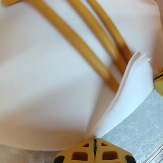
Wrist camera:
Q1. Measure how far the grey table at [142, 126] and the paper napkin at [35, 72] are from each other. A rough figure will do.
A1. 12 centimeters

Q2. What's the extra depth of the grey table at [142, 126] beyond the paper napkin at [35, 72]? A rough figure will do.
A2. 4 centimeters

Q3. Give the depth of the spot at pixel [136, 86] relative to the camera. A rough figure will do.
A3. 9 centimeters

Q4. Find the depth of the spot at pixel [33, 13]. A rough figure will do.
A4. 7 centimeters

